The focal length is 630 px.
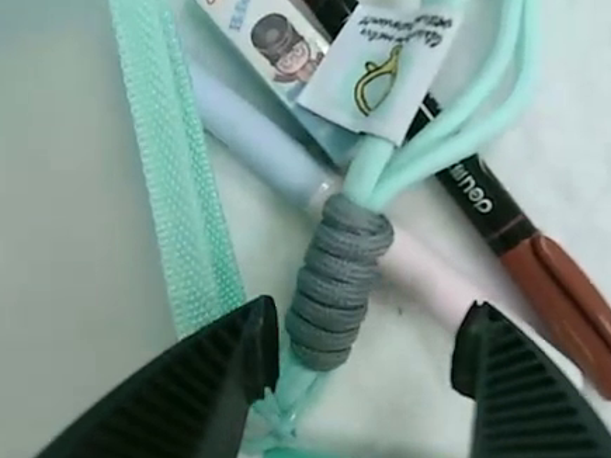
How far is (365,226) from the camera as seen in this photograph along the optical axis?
13.3cm

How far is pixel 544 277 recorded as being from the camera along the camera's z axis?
0.141 meters

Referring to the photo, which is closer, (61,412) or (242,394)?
(242,394)

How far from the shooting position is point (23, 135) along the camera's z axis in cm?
16.2

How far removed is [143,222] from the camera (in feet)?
0.526

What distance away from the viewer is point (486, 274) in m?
0.149

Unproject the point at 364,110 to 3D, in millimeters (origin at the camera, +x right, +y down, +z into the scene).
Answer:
(13, -27, 142)

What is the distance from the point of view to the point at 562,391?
0.101 m

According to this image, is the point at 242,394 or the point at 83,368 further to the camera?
the point at 83,368

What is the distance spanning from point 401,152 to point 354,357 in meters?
0.051

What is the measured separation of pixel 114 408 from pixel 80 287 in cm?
7.3

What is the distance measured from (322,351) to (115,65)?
87 millimetres

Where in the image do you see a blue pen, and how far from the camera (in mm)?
[257, 138], 150 mm

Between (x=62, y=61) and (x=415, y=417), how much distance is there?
0.407ft

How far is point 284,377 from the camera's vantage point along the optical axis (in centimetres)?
14.4

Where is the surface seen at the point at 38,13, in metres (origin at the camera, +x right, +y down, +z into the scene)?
(-0.067, -0.055, 0.160)

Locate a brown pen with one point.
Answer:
(467, 180)

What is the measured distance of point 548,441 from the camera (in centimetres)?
8.9

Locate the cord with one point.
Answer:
(333, 280)
